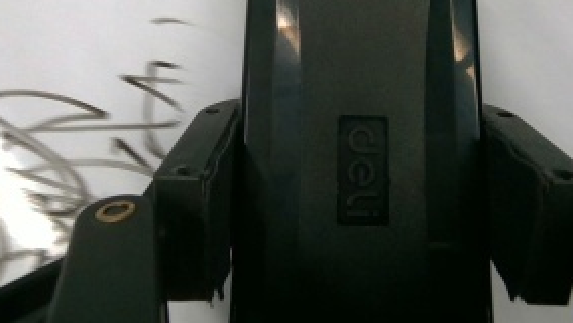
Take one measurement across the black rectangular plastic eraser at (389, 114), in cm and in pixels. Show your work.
Physical size: about 4.1 cm
Opposite edges: (245, 114), (479, 114)
Apparent size = 479 - 245 = 234 px
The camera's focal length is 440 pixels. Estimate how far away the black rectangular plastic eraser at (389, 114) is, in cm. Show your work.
Distance = focal length * physical size / apparent size = 440 * 4.1 / 234 = 7.7 cm
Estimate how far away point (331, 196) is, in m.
0.074
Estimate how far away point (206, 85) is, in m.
0.116
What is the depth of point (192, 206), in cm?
6.1
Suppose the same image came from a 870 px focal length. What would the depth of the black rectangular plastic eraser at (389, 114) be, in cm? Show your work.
Distance = focal length * physical size / apparent size = 870 * 4.1 / 234 = 15.2 cm
